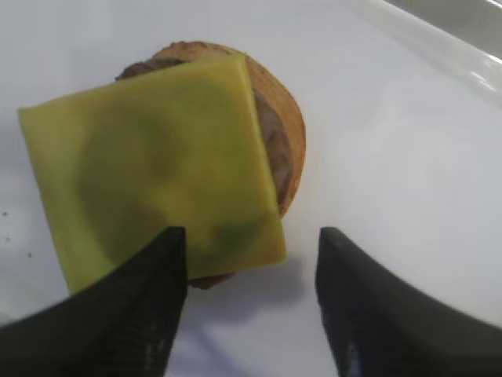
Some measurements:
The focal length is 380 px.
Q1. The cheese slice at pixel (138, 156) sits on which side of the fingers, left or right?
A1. left

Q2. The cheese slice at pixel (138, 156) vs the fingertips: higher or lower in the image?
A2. higher

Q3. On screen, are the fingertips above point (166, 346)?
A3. yes

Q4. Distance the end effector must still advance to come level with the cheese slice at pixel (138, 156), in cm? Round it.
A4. 4

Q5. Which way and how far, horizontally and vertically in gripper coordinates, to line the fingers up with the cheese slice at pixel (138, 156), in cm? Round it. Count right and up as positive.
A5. (-4, 2)

